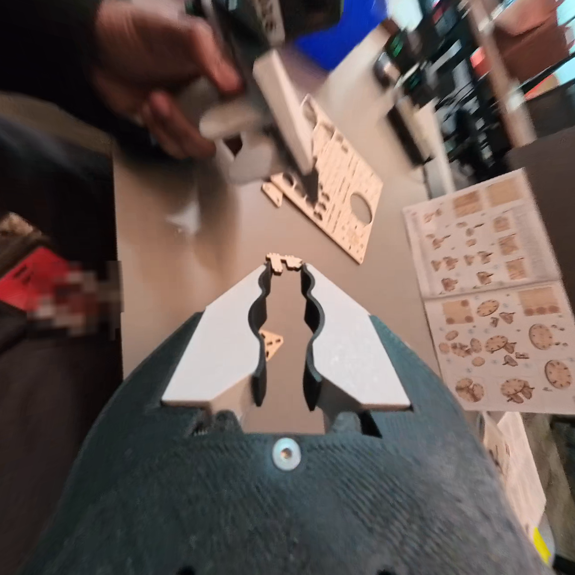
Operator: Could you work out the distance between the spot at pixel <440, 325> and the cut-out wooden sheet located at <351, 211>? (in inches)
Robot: Looks like 9.7 inches.
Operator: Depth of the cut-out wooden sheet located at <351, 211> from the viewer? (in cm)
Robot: 35.6 centimeters.
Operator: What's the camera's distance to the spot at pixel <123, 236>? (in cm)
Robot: Maybe 18.3 centimeters.
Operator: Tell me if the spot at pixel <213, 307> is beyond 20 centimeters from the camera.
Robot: no
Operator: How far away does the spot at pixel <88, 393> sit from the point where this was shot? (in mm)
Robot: 209 millimeters.
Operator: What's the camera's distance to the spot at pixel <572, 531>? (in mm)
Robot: It's roughly 2464 millimeters from the lens.
